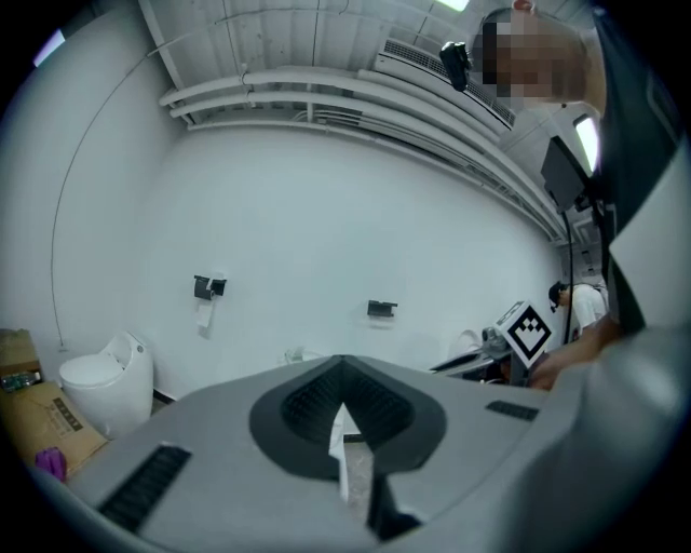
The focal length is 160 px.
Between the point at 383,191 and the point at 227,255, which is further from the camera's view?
the point at 383,191

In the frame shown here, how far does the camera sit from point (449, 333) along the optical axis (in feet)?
3.849

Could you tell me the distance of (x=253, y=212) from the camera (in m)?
1.029

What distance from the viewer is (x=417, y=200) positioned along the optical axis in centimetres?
129.6

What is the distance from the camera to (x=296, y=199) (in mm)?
1097

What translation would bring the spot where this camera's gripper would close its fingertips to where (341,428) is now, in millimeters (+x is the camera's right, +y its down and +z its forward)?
(-20, 643, 476)

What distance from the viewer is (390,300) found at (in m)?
1.121

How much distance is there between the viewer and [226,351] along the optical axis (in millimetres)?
878

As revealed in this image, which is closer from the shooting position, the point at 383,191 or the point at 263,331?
the point at 263,331

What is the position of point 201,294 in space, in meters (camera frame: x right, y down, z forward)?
(-0.879, 0.111, 0.813)

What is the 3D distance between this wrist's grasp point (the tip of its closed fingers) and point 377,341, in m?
1.059

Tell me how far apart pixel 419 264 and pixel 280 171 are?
131.7cm

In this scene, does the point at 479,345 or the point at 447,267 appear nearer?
the point at 479,345

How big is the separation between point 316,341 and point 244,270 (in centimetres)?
66.3

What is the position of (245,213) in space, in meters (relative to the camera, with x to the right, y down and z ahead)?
(-0.702, -0.450, 1.017)

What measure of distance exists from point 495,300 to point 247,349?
87.71 inches

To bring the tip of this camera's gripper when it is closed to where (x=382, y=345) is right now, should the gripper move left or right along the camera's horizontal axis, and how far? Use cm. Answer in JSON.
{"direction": "right", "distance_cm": 25.9}

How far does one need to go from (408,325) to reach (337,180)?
1.234 meters

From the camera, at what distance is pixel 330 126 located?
1.155 meters

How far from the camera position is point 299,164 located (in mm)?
1141

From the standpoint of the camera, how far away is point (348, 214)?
115.1 cm

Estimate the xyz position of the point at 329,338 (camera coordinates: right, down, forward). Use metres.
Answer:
(-0.093, 0.404, 1.014)

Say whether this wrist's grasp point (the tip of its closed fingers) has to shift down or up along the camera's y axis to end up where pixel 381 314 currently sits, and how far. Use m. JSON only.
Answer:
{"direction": "down", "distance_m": 0.202}

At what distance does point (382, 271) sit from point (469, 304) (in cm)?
90.2

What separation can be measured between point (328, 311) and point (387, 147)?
1.626m
